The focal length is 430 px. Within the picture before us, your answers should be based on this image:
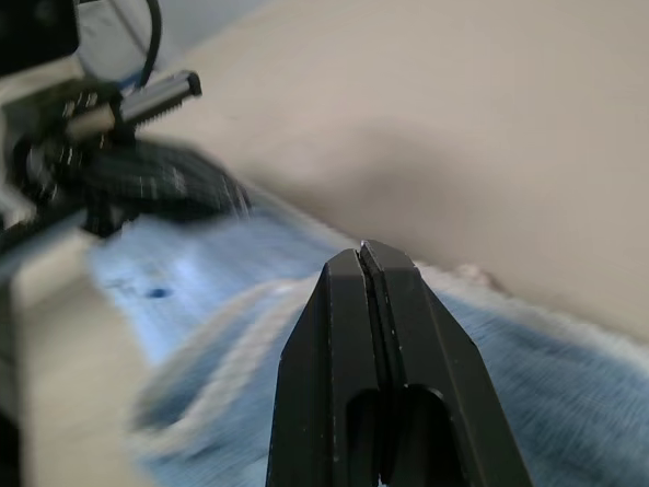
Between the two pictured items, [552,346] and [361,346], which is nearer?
[361,346]

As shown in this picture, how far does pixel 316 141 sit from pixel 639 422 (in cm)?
23.8

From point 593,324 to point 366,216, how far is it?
11.6cm

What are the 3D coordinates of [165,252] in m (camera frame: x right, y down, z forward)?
(-0.096, 0.005, 0.261)

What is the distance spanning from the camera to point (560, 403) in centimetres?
11.9

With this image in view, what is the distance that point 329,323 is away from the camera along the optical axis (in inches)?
2.68

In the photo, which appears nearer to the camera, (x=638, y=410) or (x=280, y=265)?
(x=638, y=410)

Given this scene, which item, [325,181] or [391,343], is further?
[325,181]

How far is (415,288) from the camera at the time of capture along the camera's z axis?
2.88 inches

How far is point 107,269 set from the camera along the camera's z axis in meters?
0.279

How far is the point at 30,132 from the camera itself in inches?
6.05

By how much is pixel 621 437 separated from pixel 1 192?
214 millimetres

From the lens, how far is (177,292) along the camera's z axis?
0.755 feet

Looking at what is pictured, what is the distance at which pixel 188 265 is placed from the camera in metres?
0.243

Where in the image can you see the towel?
(589,379)

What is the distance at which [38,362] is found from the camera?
10.23 inches

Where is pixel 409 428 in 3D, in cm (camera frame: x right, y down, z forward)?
(1.2, 2.6, 6.1)

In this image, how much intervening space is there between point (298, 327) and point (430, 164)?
183 mm
